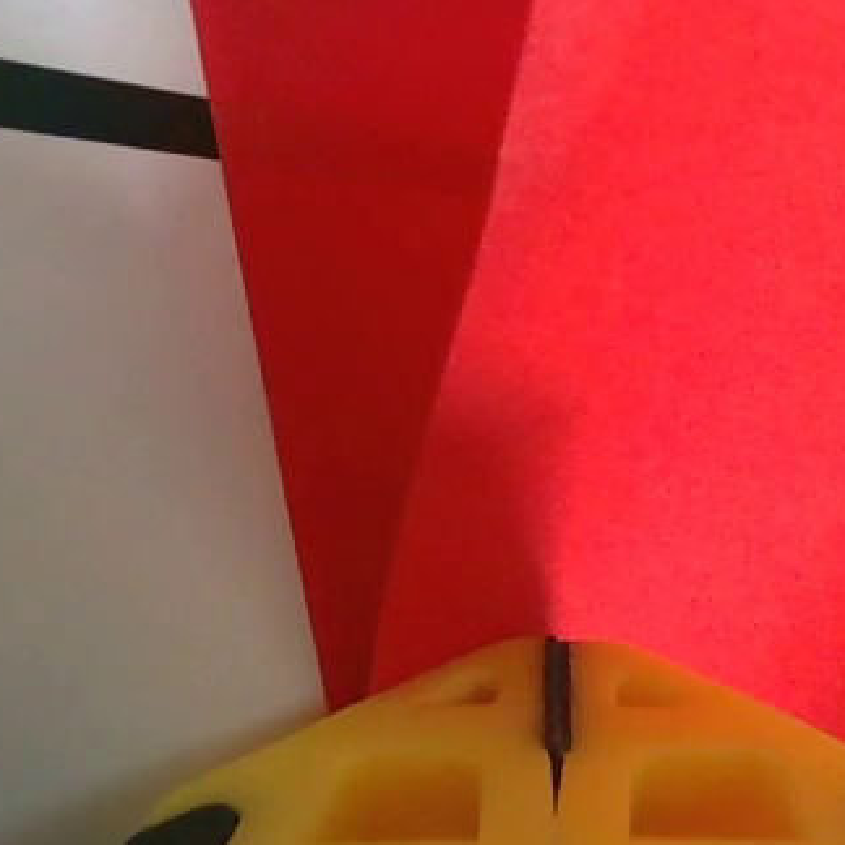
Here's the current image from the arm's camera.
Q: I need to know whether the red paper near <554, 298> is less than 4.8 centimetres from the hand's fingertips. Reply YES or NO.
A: YES
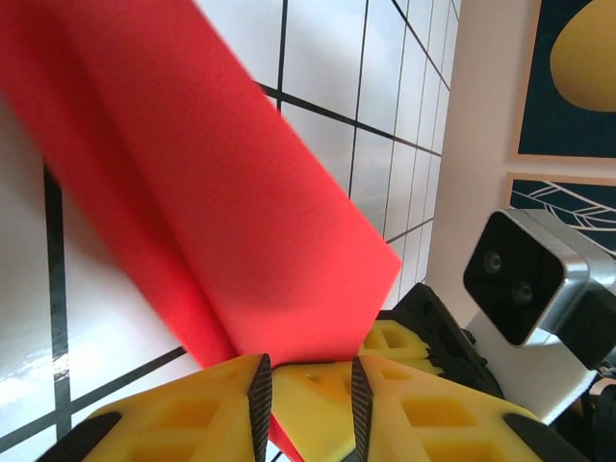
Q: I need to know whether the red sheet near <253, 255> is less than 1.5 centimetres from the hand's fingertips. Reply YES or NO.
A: NO
